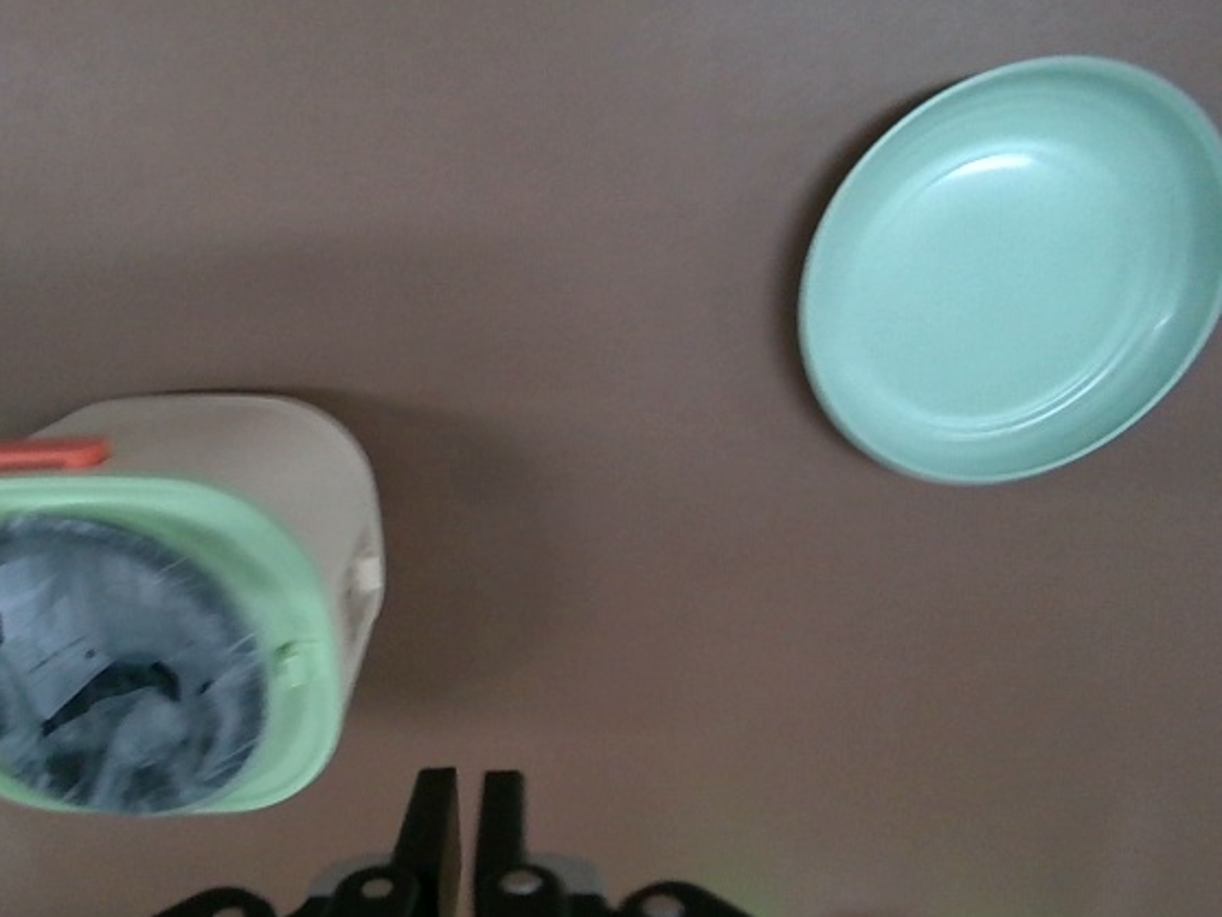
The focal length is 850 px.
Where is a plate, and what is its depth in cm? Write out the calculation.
Position in the image: (1014, 266)
Edge pixels: (1010, 66), (1010, 479)
Size in the image = 479 - 66 = 413 px
Actual size ≈ 20.0 cm
Distance = focal length * actual size / size in the image = 850 * 20.0 / 413 = 41.2 cm
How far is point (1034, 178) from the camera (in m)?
0.397
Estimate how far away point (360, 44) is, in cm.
39.3
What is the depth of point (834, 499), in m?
0.473
